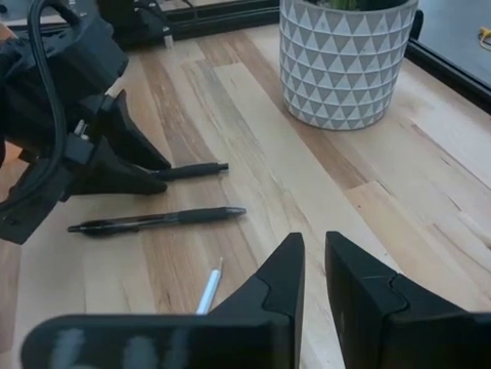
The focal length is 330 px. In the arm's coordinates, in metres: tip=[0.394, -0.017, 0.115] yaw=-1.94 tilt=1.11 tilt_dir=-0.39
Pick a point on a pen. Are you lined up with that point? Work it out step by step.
Pen: at (107, 227)
Going straight down, the gripper lands at: (291, 362)
Error right in the picture ≈ -0.147 m
Error up in the picture ≈ 0.097 m
Picture right, in the arm's axes = (cos(yaw), sin(yaw)) = (cos(-1.94), sin(-1.94)) = (-0.361, -0.933)
Picture up, in the arm's axes = (-sin(yaw), cos(yaw)) = (0.933, -0.361)
Move = error right × picture right + error up × picture up = -0.147 × (-0.361, -0.933) + 0.097 × (0.933, -0.361) = (0.144, 0.102) m
Target = tip + move = (0.394, -0.017) + (0.144, 0.102) = (0.538, 0.085) m
Length of the move = √(0.144² + 0.102²) = 0.176 m
Lined up (within 0.02 m)? 0.176 ≥ 0.02, so no
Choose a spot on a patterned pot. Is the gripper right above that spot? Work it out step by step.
Patterned pot: at (344, 46)
Going straight down, the gripper lands at: (291, 362)
Error right in the picture ≈ 0.045 m
Error up in the picture ≈ 0.232 m
Picture right, in the arm's axes = (cos(yaw), sin(yaw)) = (cos(-1.94), sin(-1.94)) = (-0.361, -0.933)
Picture up, in the arm's axes = (-sin(yaw), cos(yaw)) = (0.933, -0.361)
Move = error right × picture right + error up × picture up = 0.045 × (-0.361, -0.933) + 0.232 × (0.933, -0.361) = (0.200, -0.126) m
Target = tip + move = (0.394, -0.017) + (0.200, -0.126) = (0.594, -0.143) m
Length of the move = √(0.200² + (-0.126)²) = 0.236 m
Lined up (within 0.02 m)? 0.236 ≥ 0.02, so no
